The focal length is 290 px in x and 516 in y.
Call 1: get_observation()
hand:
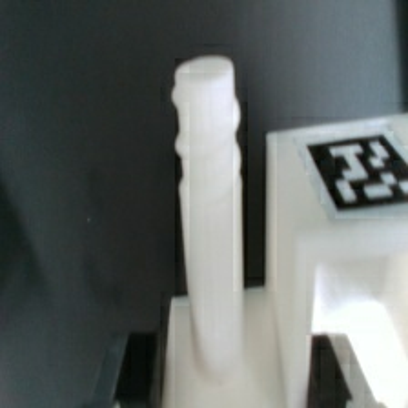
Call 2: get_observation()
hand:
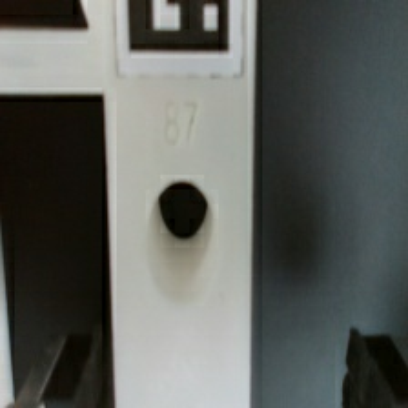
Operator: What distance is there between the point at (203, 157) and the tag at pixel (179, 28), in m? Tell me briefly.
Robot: Approximately 0.015 meters.
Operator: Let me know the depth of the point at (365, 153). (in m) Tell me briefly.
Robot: Roughly 0.093 meters from the viewpoint.
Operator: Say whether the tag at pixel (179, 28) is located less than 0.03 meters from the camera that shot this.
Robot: no
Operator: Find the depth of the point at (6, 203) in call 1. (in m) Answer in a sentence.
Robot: The camera is 0.140 meters from the point at (6, 203) in call 1.
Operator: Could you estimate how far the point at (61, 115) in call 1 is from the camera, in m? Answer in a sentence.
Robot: It's 0.136 meters away.
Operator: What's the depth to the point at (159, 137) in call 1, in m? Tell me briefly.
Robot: 0.138 meters.
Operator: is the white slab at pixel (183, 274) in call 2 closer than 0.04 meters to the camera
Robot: no
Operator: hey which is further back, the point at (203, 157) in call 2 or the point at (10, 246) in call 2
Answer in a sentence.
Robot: My answer is the point at (10, 246) in call 2.
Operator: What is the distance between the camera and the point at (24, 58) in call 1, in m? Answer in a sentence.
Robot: That's 0.133 meters.
